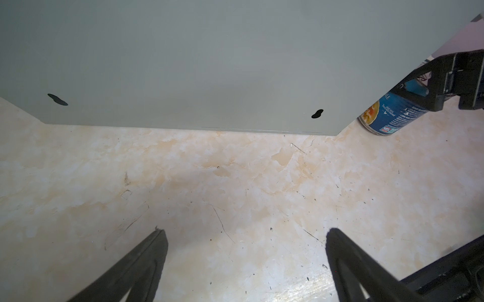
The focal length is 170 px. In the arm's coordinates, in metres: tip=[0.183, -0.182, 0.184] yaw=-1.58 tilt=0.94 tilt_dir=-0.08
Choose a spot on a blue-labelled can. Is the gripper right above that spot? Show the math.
Blue-labelled can: pixel (387, 115)
Going straight down, the gripper lands at: (231, 238)
Gap right in the image ~ 0.275 m
Gap up in the image ~ 0.184 m
Image right, in the arm's axes = (cos(yaw), sin(yaw)) = (cos(-1.58), sin(-1.58)) = (-0.009, -1.000)
Image up, in the arm's axes = (-sin(yaw), cos(yaw)) = (1.000, -0.009)
Move = gap right * image right + gap up * image up = 0.275 * (-0.009, -1.000) + 0.184 * (1.000, -0.009) = (0.182, -0.277) m
Target = tip + move = (0.183, -0.182) + (0.182, -0.277) = (0.365, -0.459) m
Length of the move = sqrt(0.182**2 + (-0.277)**2) = 0.331 m
Lined up (within 0.02 m)? 0.331 >= 0.02, so no
